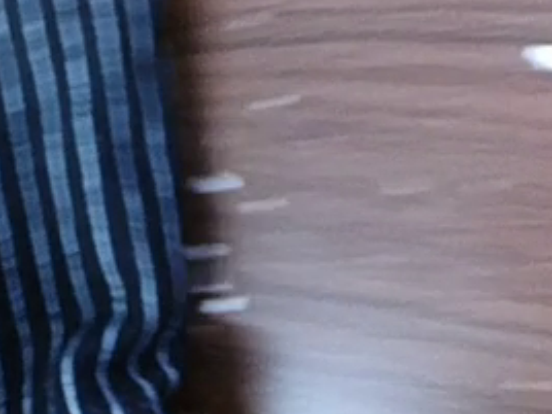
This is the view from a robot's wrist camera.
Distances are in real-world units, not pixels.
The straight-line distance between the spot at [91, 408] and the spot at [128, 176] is 33 millimetres.
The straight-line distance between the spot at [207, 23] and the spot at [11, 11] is 30 millimetres.
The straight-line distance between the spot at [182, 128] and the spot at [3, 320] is 40 millimetres.
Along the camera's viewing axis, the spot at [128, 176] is 98 millimetres out.
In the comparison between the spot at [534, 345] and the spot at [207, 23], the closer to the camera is the spot at [534, 345].
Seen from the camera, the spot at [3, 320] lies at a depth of 99 millimetres.
